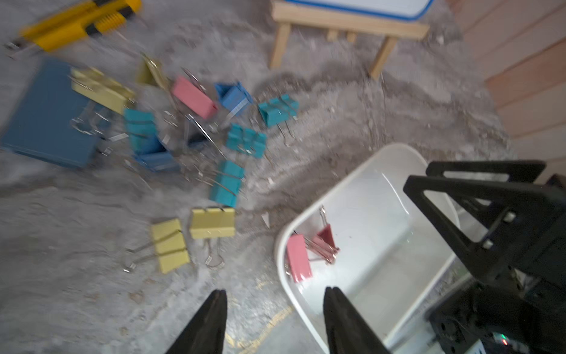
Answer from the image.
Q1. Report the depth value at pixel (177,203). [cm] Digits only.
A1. 25.0

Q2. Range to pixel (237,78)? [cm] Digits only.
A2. 30.0

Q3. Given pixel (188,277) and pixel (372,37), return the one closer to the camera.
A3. pixel (188,277)

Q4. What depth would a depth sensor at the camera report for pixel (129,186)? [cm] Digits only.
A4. 23.8

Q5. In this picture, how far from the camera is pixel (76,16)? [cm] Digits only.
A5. 23.8

